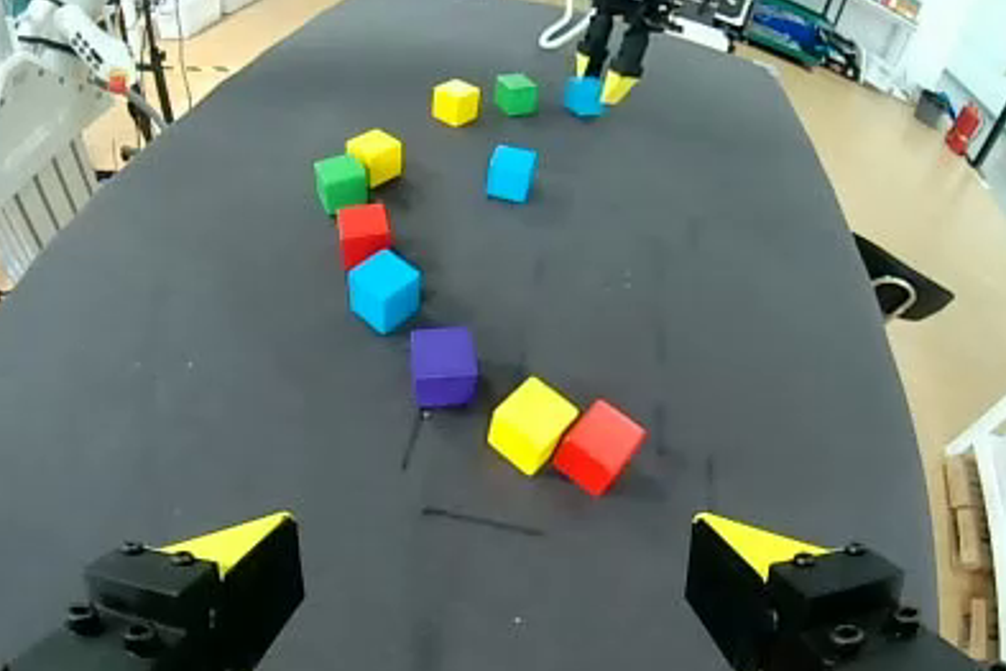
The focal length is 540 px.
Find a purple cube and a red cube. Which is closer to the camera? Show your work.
Purple cube: pixel (442, 350), depth: about 26.7 cm
Red cube: pixel (591, 455), depth: about 24.3 cm
Comparison: 24.3 < 26.7
Closer: red cube
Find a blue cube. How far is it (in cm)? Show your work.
Pixel: (381, 281)
Endpoints: (359, 266), (410, 317)
Apparent span = sqrt((410 - 359)^2 + (317 - 266)^2) = 72 px
Physical span: about 4.1 cm
Distance from the camera = focal length * physical span / apparent span = 540 * 4.1 / 72 = 30.8 cm
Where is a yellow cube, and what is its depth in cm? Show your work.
Pixel: (529, 422)
Endpoints: (504, 458), (554, 391)
Apparent span = sqrt((554 - 504)^2 + (458 - 391)^2) = 84 px
Physical span: about 4.2 cm
Distance from the camera = focal length * physical span / apparent span = 540 * 4.2 / 84 = 27.0 cm
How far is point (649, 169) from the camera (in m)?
0.458
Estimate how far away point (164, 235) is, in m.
0.331
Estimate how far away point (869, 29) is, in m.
3.187
